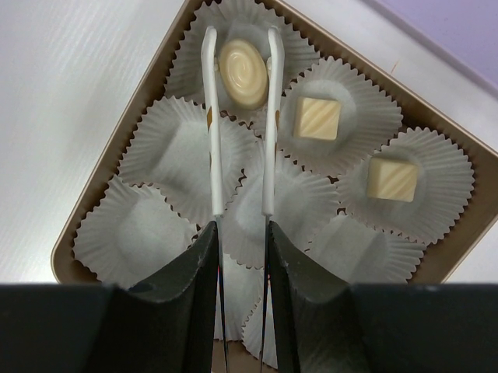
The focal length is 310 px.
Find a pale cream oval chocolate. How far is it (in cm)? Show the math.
Location: (243, 64)
Endpoints: (234, 39), (254, 108)
Size in the image = sqrt((254 - 234)**2 + (108 - 39)**2) = 72 px
Real size ~ 3.6 cm
Distance from the camera = focal length * real size / size in the image = 310 * 3.6 / 72 = 15.5 cm
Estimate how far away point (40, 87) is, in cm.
20.1
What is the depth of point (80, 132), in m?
0.21
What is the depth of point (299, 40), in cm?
16.2
